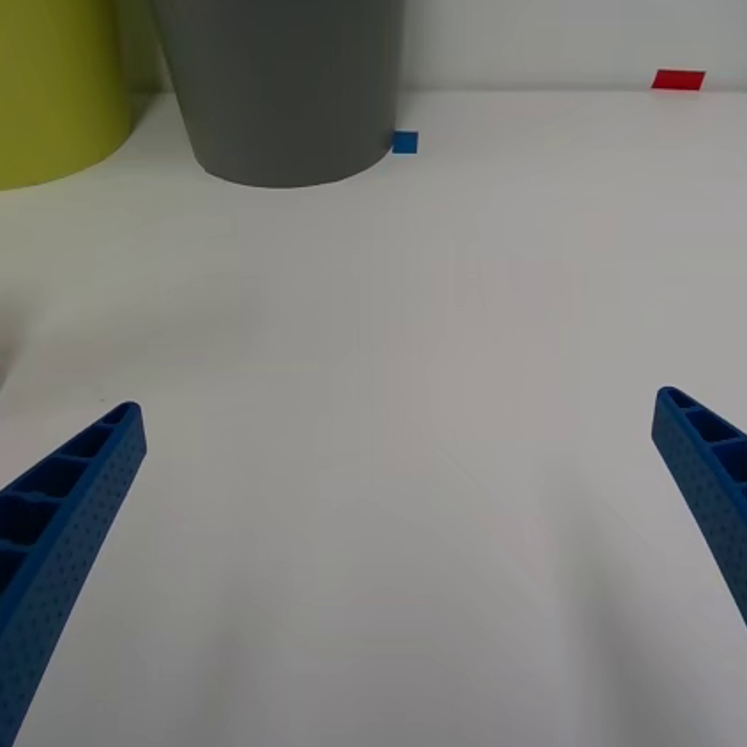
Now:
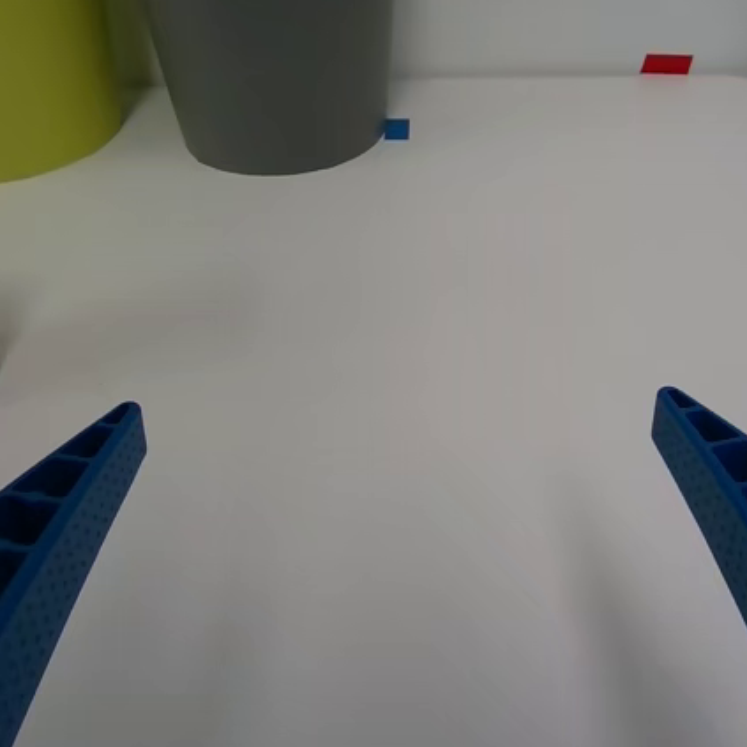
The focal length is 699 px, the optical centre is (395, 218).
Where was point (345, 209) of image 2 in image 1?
[351, 223]
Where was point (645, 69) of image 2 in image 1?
[656, 85]
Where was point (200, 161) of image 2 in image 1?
[208, 171]
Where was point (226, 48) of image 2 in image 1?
[236, 61]
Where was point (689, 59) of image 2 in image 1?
[701, 75]
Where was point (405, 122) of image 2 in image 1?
[413, 135]
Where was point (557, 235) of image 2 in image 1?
[563, 255]
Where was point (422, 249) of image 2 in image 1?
[428, 267]
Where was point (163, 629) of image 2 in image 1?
[159, 653]
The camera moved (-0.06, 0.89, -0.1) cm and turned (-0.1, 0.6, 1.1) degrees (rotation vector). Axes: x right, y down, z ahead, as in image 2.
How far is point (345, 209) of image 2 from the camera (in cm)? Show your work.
Match in image 1: (351, 223)
Lens distortion: small
Corrected for the turn = (351, 223) rotated by (0.1, -0.6, -1.1) degrees = (344, 223)
Shift in y = 223 - 209 = 14 px
Pixels from centre = 223 - 218 = 5 px
Depth = (focal length * move down - pixels from centre * move ahead) / shift = (699 * 0.89 - 5 * (-0.1)) / 14 = (622.11 - (-0.5)) / 14 = 622.61 / 14 = 44.5 cm
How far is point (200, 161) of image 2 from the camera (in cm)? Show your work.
Match in image 1: (208, 171)
Lens distortion: small
Corrected for the turn = (208, 171) rotated by (0.1, -0.6, -1.1) degrees = (199, 173)
Shift in y = 173 - 161 = 12 px
Pixels from centre = 173 - 218 = -45 px
Depth = (focal length * move down - pixels from centre * move ahead) / shift = (699 * 0.89 - (-45) * (-0.1)) / 12 = (622.11 - 4.5) / 12 = 617.61 / 12 = 51.5 cm
